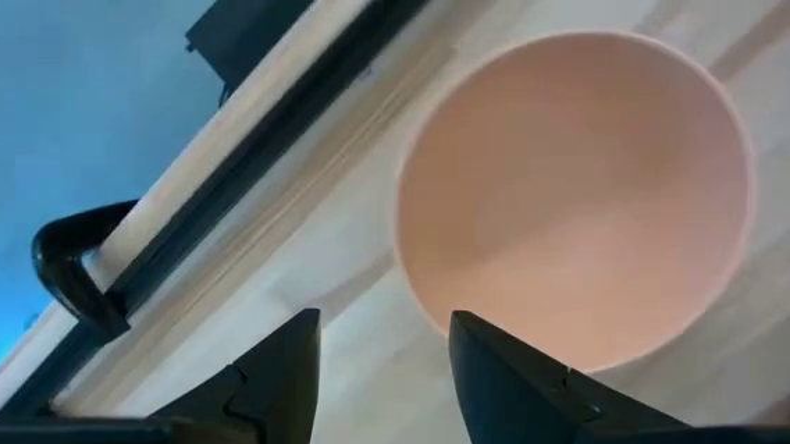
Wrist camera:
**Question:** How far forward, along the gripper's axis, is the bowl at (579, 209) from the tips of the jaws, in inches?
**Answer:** 5.6 inches

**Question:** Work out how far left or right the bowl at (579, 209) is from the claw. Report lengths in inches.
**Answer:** Right: 4.4 inches

